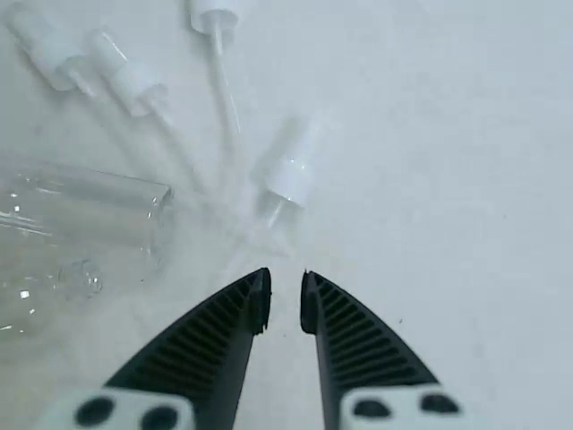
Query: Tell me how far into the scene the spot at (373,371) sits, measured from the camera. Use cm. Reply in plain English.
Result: Measured from the camera, the spot at (373,371) is 8.8 centimeters away.
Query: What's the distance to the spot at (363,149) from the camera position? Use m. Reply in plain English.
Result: From the lens, the spot at (363,149) is about 0.212 meters away.
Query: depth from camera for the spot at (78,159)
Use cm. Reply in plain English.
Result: The distance between the lens and the spot at (78,159) is 21.6 centimeters.
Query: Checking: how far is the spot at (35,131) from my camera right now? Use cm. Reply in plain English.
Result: The z-distance from the camera to the spot at (35,131) is 21.6 centimeters.
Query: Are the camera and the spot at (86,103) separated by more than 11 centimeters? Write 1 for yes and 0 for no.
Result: 1
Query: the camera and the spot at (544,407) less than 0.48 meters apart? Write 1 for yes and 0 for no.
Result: 1
